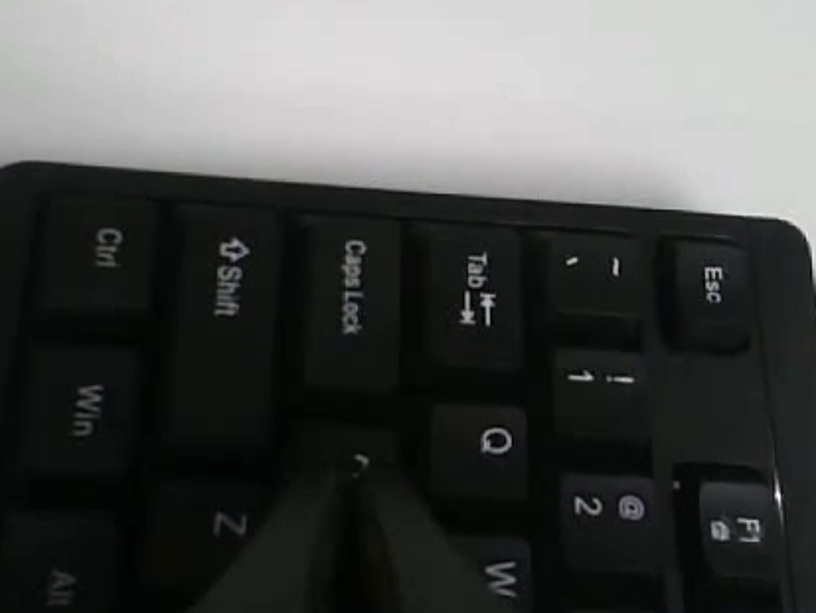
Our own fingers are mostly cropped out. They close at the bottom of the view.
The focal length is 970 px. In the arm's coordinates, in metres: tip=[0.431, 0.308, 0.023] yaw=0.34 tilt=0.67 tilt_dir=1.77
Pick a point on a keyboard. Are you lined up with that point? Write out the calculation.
Keyboard: pixel (593, 380)
Spot straight below the gripper: (315, 592)
Gap right in the picture: about 0.039 m
Gap up in the picture: about 0.031 m
Picture right, in the arm's axes = (cos(yaw), sin(yaw)) = (cos(0.34), sin(0.34)) = (0.943, 0.333)
Picture up, in the arm's axes = (-sin(yaw), cos(yaw)) = (-0.333, 0.943)
Move = gap right * picture right + gap up * picture up = 0.039 * (0.943, 0.333) + 0.031 * (-0.333, 0.943) = (0.026, 0.042) m
Goal = tip + move = (0.431, 0.308) + (0.026, 0.042) = (0.457, 0.350) m
Length of the move = sqrt(0.026^2 + 0.042^2) = 0.049 m
Lined up (within 0.02 m)? 0.049 >= 0.02, so no
